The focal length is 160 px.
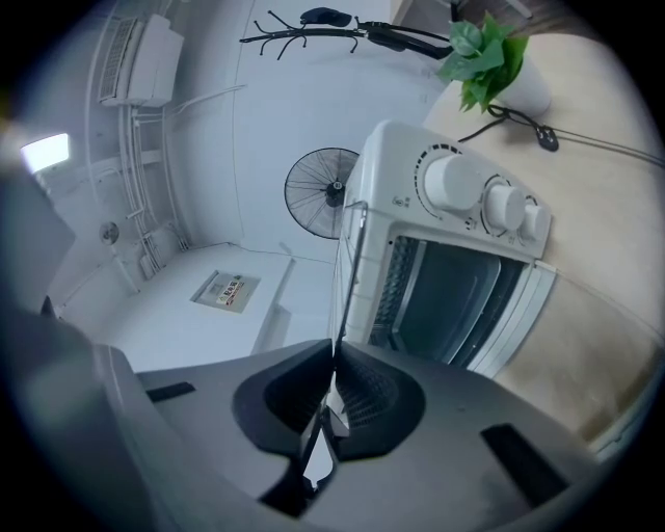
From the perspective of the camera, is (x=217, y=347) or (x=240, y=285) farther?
(x=240, y=285)

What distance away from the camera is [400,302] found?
399mm

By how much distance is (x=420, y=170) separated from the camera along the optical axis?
0.089 meters

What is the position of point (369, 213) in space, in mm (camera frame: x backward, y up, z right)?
(-101, 31, 25)

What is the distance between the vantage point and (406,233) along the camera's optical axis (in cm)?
11.8

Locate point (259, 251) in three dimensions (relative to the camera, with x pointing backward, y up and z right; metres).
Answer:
(-1.840, 0.102, -0.911)

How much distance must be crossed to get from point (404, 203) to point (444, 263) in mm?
251

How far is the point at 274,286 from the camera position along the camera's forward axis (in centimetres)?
140.1

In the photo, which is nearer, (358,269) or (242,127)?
(358,269)

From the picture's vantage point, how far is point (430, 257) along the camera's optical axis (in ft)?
1.042

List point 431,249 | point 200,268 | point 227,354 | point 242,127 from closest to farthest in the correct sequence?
point 431,249 < point 227,354 < point 242,127 < point 200,268

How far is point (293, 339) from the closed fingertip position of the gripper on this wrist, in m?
1.245

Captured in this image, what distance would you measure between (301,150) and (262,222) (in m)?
0.876

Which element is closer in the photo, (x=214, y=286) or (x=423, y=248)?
(x=423, y=248)

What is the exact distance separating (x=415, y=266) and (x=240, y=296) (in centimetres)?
142.1

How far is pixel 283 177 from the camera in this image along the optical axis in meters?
1.389

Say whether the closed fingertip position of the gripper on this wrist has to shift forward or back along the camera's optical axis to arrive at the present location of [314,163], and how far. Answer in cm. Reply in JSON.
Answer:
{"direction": "forward", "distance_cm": 91.0}

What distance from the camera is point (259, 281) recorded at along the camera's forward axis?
145.1cm

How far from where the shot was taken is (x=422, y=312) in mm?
327

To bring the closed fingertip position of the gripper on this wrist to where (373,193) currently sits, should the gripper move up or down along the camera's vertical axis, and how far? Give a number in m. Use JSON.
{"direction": "up", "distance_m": 0.097}

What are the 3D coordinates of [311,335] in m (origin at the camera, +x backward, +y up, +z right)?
(-1.211, -0.617, -0.177)

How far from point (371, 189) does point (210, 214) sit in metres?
2.201

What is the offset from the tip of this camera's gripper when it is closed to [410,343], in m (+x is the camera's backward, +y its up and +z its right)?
(-0.241, -0.159, 0.206)

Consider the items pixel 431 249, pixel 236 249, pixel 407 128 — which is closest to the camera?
pixel 407 128

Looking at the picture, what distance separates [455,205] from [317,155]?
3.786 feet

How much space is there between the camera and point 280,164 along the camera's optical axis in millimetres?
1326

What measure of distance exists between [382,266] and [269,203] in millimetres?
1695
